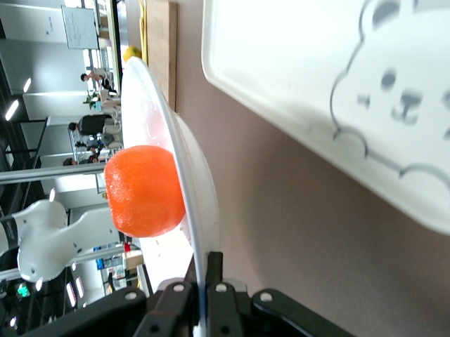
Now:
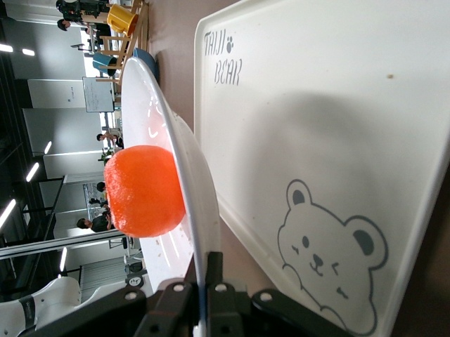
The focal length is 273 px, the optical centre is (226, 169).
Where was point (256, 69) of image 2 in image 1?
out of view
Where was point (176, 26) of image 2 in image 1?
out of view
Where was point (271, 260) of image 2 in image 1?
[313, 131]
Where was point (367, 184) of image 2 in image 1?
out of view
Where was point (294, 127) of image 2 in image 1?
out of view
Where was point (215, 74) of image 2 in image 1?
out of view
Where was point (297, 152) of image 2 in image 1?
out of view
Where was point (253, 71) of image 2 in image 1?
out of view
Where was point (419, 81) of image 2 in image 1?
out of view
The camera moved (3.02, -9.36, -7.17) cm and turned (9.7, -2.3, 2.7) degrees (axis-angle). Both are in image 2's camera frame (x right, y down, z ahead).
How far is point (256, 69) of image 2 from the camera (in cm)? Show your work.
In image 1: out of view, so can't triangulate
Depth ≈ 27.7 cm
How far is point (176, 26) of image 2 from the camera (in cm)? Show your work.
In image 1: out of view, so can't triangulate
Depth ≈ 54.1 cm
